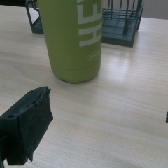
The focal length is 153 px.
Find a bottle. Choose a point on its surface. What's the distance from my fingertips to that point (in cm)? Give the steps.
Where the fingertips would meet: at (107, 92), depth ≈ 11.2 cm
Bottle: at (74, 38), depth ≈ 16.3 cm
Forward = object depth − fingertip depth = 16.3 − 11.2 = 5.1 cm
Right of the fingertips ≈ -3.1 cm
Down from the fingertips ≈ -5.5 cm
Total distance = √(forward² + right² + down²) = √(5.1² + (-3.1)² + (-5.5)²) = 8.1 cm
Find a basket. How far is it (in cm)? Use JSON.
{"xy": [122, 33], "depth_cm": 29.7}
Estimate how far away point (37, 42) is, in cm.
30.7
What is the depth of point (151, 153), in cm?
13.1
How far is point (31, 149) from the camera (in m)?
0.07
